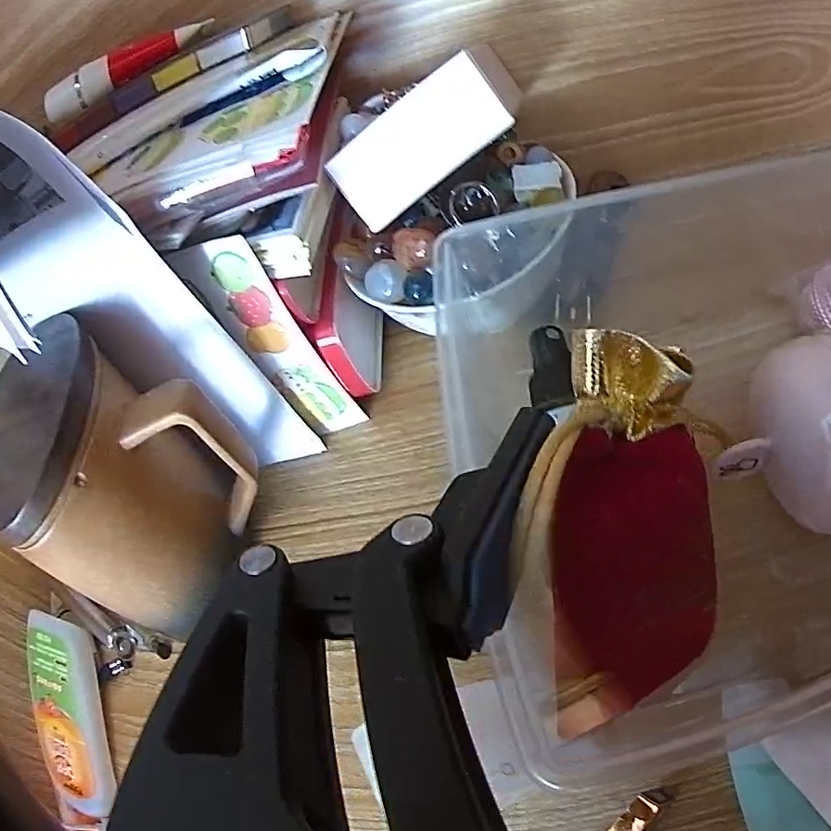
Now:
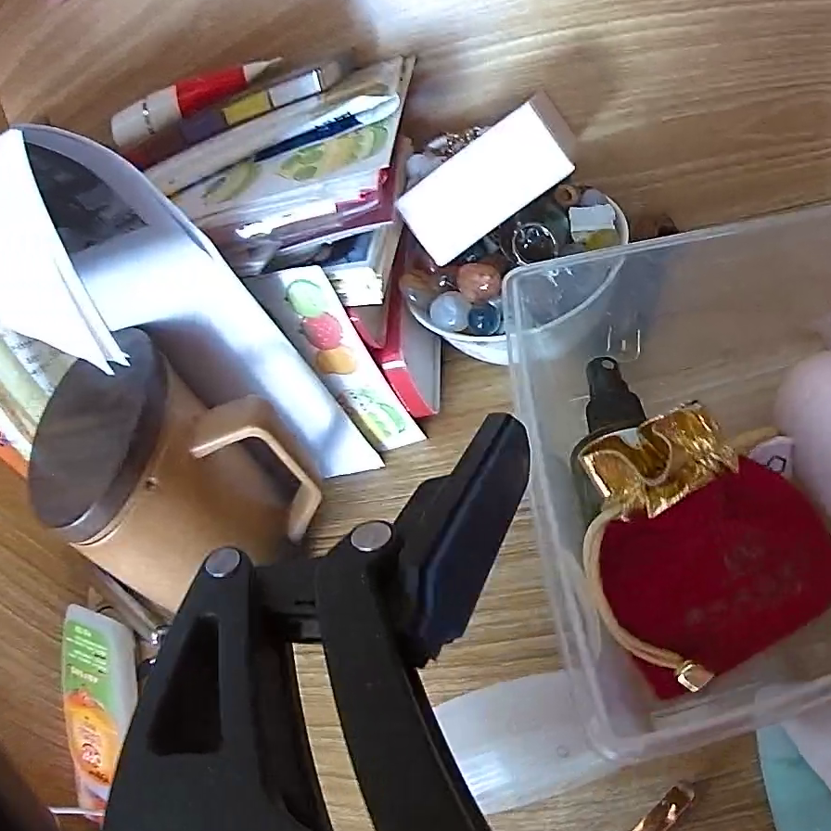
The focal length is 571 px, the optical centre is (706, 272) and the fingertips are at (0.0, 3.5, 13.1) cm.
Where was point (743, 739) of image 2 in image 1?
[714, 756]
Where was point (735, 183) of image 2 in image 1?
[693, 138]
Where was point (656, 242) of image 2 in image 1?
[603, 197]
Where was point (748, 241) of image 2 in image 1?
[707, 198]
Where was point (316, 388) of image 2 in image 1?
[248, 369]
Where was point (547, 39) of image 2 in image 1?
out of view
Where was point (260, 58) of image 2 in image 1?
[192, 22]
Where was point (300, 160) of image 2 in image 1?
[222, 123]
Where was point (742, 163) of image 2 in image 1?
[700, 118]
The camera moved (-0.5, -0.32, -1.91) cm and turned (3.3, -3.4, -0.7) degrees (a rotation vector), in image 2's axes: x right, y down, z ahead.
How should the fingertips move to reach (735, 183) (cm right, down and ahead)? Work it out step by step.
Match in image 1: (693, 138)
Lens distortion: too large to triangulate
Depth by eye ≈ 33.3 cm
Right of the camera = (x − centre x) × depth ÷ focal length = (735 − 706) × 33.3 ÷ 571 = 1.7 cm
Down from the camera = (y − centre y) × depth ÷ focal length = (183 − 272) × 33.3 ÷ 571 = -5.2 cm
Offset = (right, down, depth) − fingertips = (1.7, -5.2, 33.3) − (0.0, 3.5, 13.1) = (1.7, -8.7, 20.2) cm
Is that point where the fingertips would close? no
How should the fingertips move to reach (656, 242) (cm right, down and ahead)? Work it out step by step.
Match in image 1: (603, 197)
Lens distortion: too large to triangulate
Depth by eye ≈ 20.8 cm
Right of the camera = (x − centre x) × depth ÷ focal length = (656 − 706) × 20.8 ÷ 571 = -1.8 cm
Down from the camera = (y − centre y) × depth ÷ focal length = (242 − 272) × 20.8 ÷ 571 = -1.1 cm
Offset = (right, down, depth) − fingertips = (-1.8, -1.1, 20.8) − (0.0, 3.5, 13.1) = (-1.8, -4.6, 7.7) cm
Is that point where the fingertips would close? no
